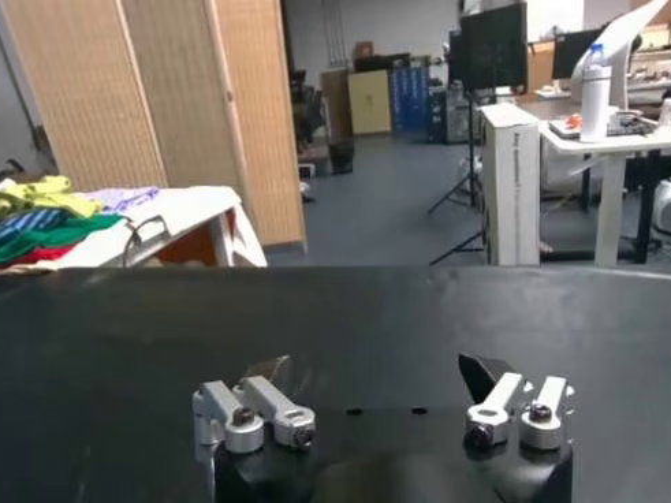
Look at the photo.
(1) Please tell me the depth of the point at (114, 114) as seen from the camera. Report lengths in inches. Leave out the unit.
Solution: 91.6
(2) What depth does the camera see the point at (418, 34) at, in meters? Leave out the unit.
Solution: 6.458
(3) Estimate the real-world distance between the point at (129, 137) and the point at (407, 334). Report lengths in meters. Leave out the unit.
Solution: 2.333
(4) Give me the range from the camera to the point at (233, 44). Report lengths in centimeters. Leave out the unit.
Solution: 231.0
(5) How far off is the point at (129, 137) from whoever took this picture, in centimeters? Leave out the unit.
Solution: 238.6
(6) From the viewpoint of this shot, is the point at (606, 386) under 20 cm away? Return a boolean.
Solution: False
